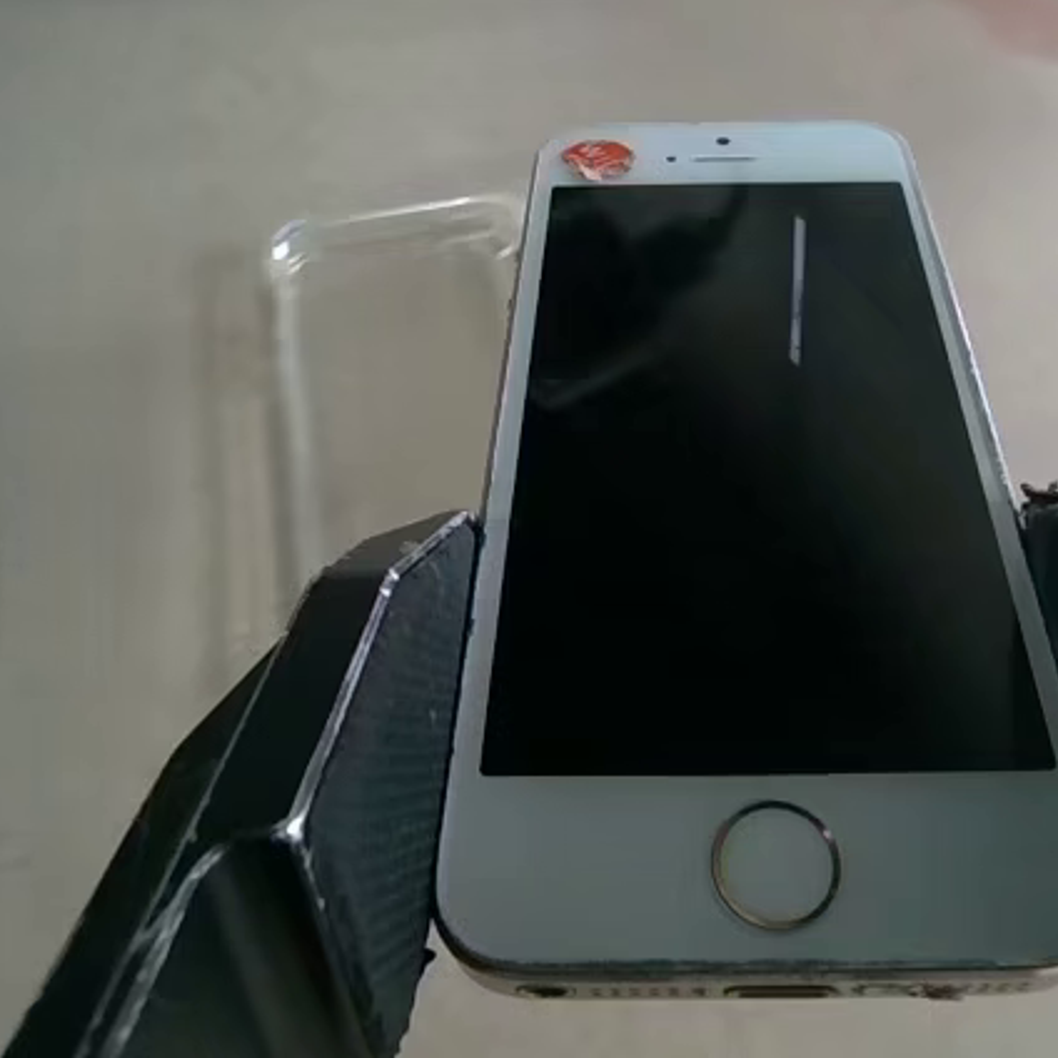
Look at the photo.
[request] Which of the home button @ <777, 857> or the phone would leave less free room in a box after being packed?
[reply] the phone
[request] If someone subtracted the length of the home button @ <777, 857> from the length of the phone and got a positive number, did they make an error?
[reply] no
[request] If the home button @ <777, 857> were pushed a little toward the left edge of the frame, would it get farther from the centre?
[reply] no
